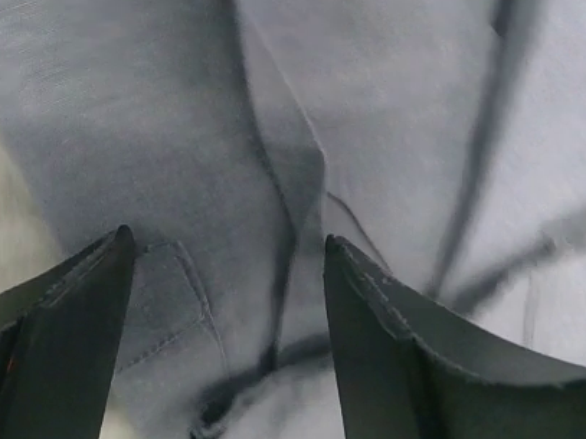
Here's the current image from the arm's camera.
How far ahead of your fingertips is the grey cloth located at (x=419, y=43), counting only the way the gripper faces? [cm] 4.2 cm or so.
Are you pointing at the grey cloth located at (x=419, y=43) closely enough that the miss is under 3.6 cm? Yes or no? No
